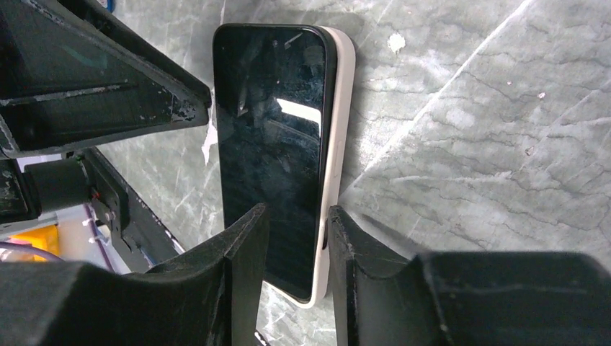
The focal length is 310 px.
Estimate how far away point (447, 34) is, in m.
0.114
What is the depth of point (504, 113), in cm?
10.8
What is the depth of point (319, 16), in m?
0.147
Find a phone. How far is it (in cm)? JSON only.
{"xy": [283, 64], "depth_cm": 13.8}
